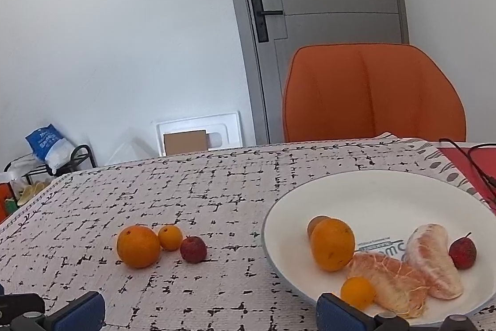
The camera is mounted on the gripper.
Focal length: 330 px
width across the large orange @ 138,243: 4.1 cm
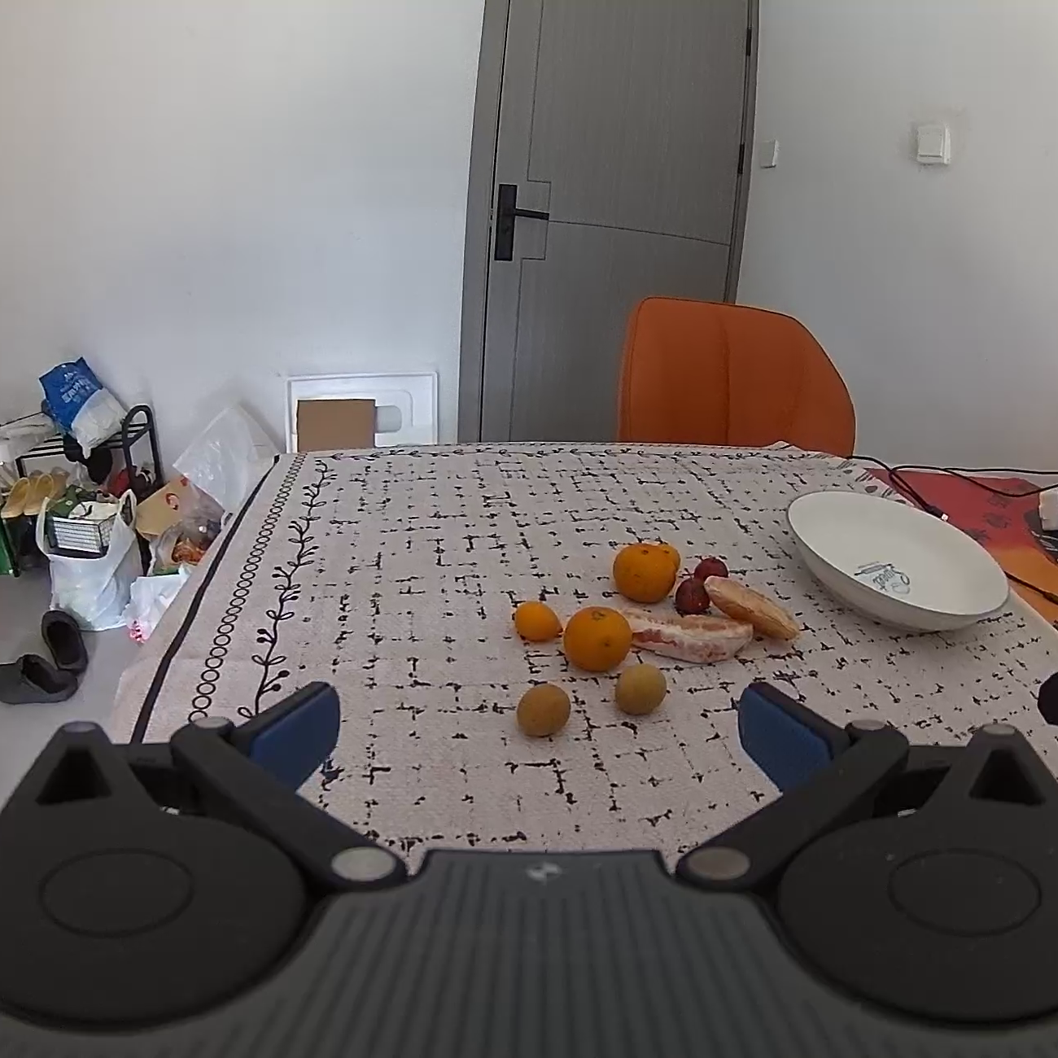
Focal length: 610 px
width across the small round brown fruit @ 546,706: 2.6 cm
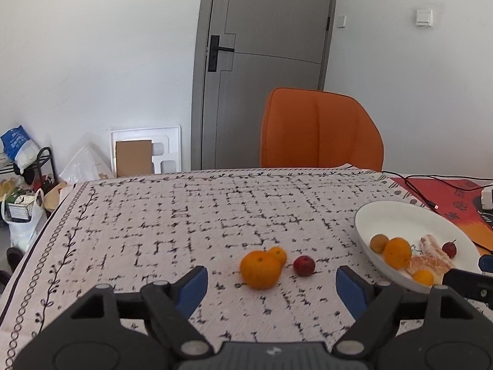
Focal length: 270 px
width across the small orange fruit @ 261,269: 4.2 cm
